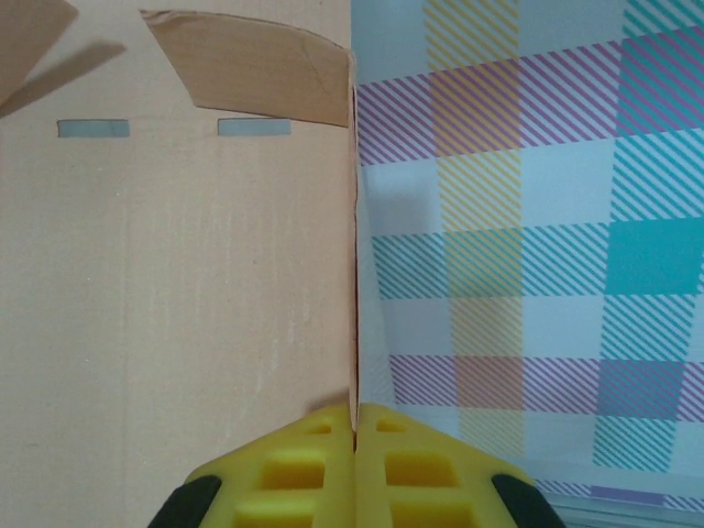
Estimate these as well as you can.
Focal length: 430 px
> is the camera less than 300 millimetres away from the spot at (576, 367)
no
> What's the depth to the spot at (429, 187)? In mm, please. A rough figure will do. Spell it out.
four hundred ninety-three millimetres
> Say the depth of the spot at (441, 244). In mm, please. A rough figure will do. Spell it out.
five hundred seventeen millimetres
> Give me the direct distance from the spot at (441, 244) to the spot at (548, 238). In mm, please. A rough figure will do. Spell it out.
one hundred eighteen millimetres
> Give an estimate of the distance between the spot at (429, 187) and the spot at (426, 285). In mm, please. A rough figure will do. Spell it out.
one hundred twenty-five millimetres
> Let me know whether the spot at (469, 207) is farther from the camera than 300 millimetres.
yes
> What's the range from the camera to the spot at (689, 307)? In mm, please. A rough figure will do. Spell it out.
four hundred seventy-three millimetres
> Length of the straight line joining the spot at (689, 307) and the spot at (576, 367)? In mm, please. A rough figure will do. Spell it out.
one hundred thirty-eight millimetres
